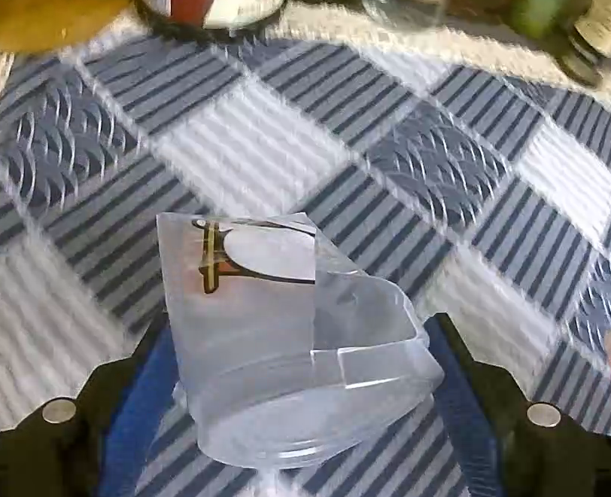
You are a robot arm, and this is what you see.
how far away is pixel (43, 22) from pixel (600, 16)
Answer in centimetres. The 3D distance between pixel (600, 16) and pixel (43, 22) comes to 39.7 cm.
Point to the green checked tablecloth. This photo doesn't show any green checked tablecloth.
Check whether the camera can see a blue-and-white patterned tablecloth. yes
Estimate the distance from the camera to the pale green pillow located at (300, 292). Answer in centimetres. I can't spot any pale green pillow.
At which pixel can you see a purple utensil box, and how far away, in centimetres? I don't see any purple utensil box in this image.
